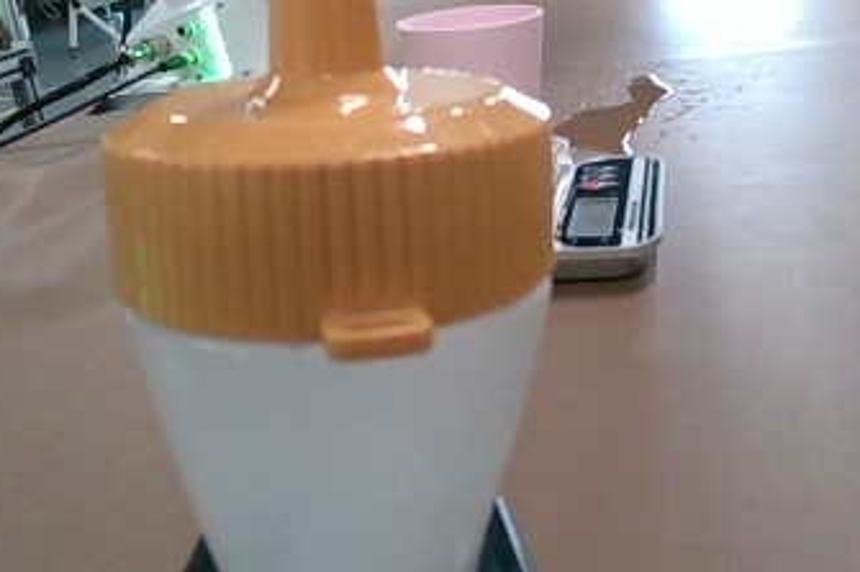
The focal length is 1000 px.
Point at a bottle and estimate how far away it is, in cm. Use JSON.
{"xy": [335, 247], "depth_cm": 9.7}
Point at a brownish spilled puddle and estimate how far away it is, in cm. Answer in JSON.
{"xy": [602, 132], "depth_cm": 72.7}
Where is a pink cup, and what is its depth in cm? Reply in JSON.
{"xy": [494, 42], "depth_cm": 48.4}
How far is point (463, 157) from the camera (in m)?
0.10
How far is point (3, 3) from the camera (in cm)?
194.9
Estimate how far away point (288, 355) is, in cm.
10.0
